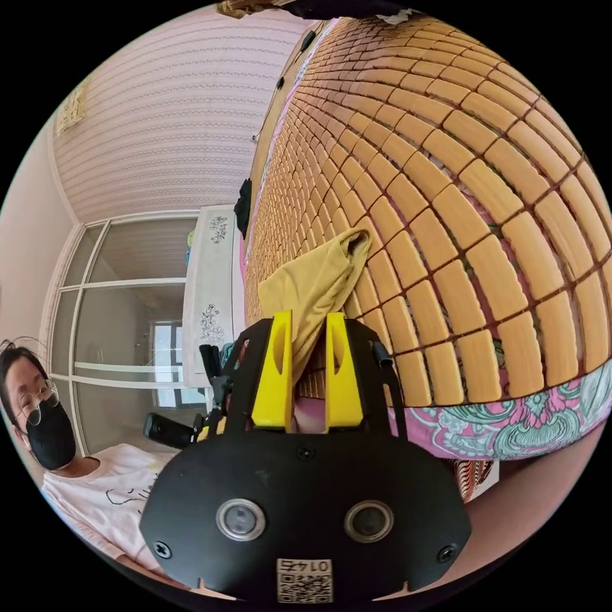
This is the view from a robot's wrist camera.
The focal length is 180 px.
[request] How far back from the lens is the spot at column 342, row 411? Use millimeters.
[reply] 62 mm
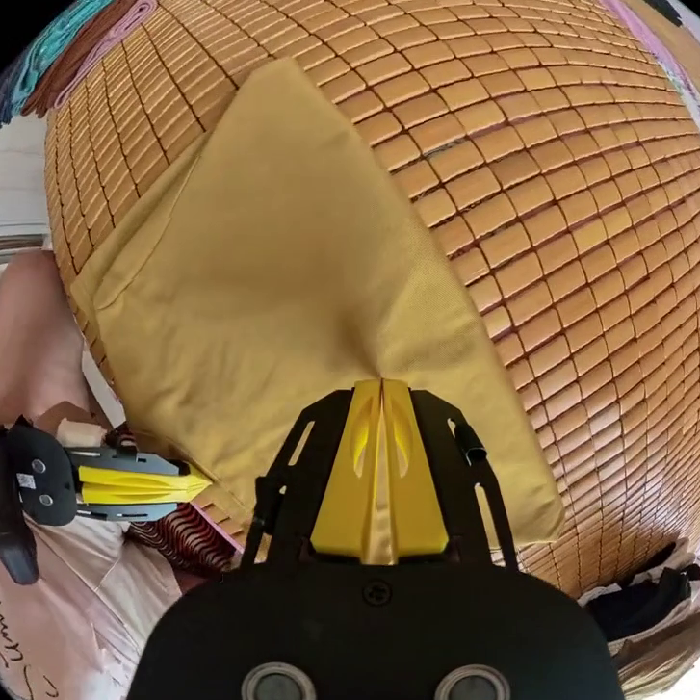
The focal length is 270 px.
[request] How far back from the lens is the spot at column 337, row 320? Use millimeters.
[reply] 172 mm
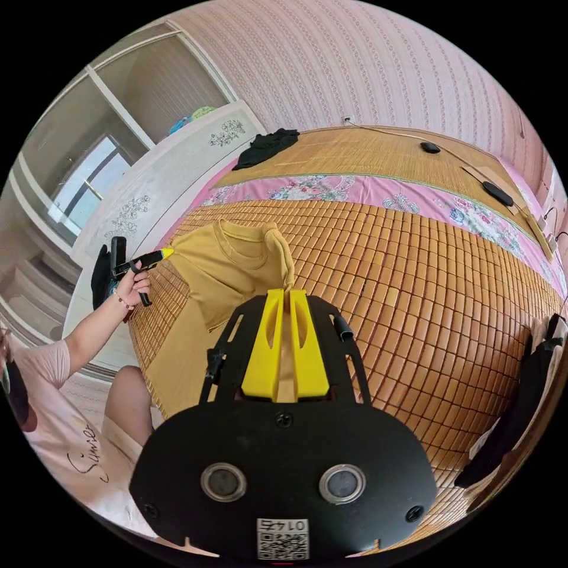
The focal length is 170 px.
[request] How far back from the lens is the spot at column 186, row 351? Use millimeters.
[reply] 361 mm
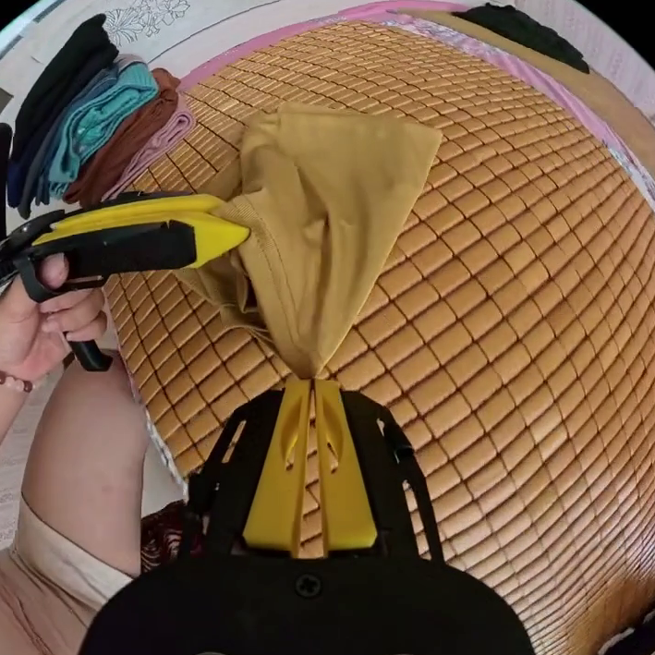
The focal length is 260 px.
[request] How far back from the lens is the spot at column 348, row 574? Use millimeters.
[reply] 36 mm
